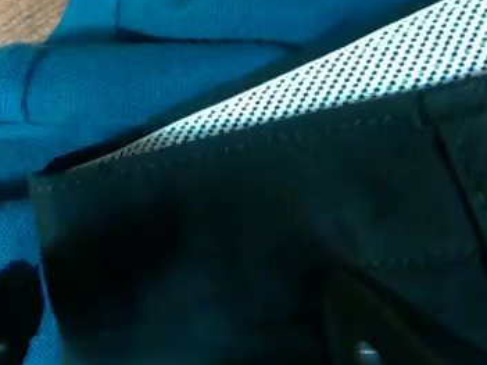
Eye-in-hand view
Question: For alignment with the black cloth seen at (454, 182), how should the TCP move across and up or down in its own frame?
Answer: 5.5 cm to the right; 2.2 cm up

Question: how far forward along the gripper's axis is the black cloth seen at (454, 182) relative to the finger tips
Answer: ~0.5 cm

